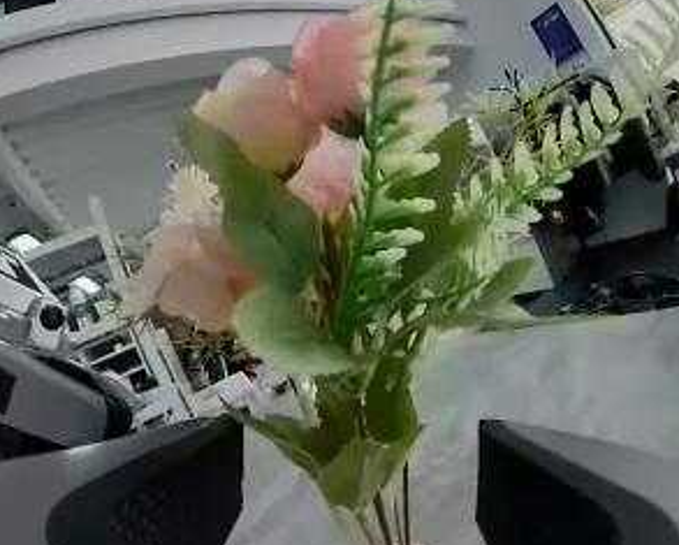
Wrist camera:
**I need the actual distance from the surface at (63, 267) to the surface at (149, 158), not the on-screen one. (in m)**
roughly 1.69 m

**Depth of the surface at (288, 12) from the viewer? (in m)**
roughly 1.99 m

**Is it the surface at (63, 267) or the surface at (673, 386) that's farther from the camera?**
the surface at (63, 267)

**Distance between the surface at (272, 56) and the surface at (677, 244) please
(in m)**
roughly 3.07 m

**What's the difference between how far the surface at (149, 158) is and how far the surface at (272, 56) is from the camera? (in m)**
roughly 1.02 m

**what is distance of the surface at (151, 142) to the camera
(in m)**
roughly 2.80 m

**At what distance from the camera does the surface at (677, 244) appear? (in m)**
roughly 1.86 m

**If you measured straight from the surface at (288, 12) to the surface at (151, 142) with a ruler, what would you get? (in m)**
roughly 1.65 m

